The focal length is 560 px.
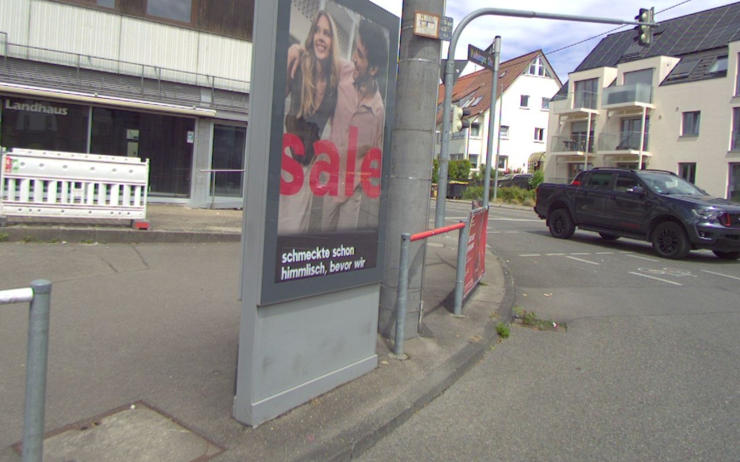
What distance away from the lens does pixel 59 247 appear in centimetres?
736

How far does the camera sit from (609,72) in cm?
3773

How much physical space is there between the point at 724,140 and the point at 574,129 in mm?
9947

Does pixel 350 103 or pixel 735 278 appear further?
pixel 735 278

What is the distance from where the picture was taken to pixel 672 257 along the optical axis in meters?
12.0

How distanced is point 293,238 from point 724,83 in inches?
1370

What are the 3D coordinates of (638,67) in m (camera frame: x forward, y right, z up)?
(35.96, 16.31, 9.76)

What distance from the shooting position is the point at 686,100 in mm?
33211

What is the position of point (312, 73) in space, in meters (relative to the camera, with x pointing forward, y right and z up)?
(3.34, -0.36, 0.93)

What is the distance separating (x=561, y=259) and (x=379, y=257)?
7.64m

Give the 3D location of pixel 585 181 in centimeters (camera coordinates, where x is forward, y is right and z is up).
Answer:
(1463, 533, 123)

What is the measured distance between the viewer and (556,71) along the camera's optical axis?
55319 mm

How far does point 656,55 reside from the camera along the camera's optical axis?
114ft

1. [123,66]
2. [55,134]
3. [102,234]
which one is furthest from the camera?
[55,134]

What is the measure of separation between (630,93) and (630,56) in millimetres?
6278

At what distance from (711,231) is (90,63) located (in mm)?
13764

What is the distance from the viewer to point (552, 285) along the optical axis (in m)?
8.43

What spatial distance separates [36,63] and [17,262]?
767cm

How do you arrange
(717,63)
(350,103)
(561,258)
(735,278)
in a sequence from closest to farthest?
(350,103) → (735,278) → (561,258) → (717,63)

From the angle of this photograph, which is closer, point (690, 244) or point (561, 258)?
point (561, 258)

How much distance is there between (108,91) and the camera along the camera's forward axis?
41.9ft

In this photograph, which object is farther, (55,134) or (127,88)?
(55,134)

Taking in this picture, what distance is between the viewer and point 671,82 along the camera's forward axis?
111 feet
